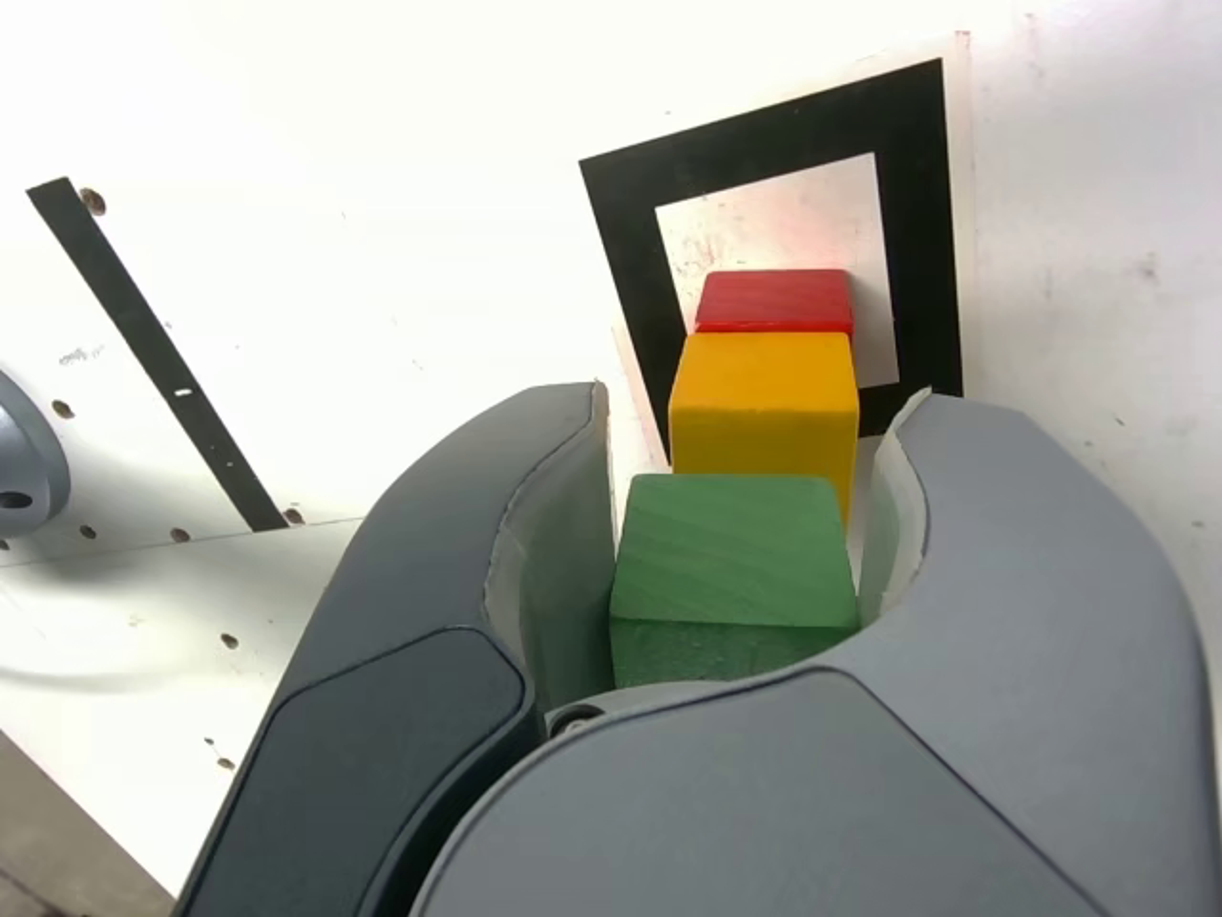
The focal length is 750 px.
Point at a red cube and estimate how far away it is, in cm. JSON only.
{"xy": [739, 300], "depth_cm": 20.3}
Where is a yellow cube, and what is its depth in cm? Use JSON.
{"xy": [760, 400], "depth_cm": 16.2}
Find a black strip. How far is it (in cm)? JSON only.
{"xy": [58, 201], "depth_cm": 25.4}
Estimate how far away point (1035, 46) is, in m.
0.180
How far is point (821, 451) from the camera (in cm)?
16.1
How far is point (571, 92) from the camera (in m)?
0.205
